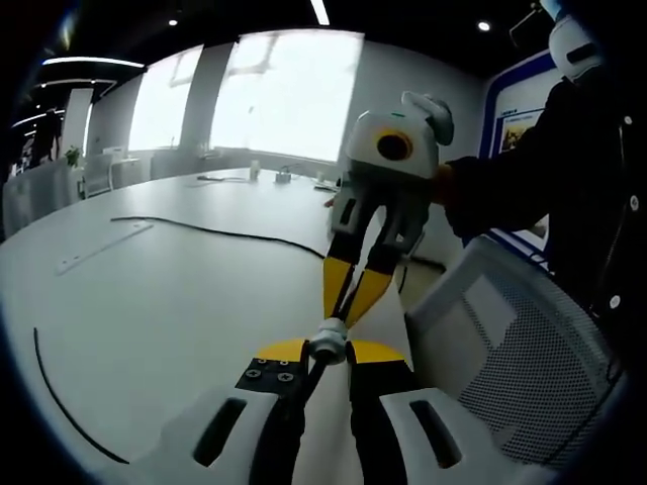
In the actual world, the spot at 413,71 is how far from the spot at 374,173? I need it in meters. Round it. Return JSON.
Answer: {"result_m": 2.6}
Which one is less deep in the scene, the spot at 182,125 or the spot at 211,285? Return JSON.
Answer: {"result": "spot at 211,285"}
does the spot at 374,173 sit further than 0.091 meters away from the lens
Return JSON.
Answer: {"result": true}
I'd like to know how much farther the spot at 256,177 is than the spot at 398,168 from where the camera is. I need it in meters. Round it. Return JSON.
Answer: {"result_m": 1.1}
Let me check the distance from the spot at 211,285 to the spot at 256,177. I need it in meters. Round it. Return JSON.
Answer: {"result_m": 1.1}
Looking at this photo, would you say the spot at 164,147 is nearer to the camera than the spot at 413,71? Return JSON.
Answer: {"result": false}
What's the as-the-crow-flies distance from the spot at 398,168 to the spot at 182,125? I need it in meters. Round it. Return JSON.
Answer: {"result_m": 3.4}
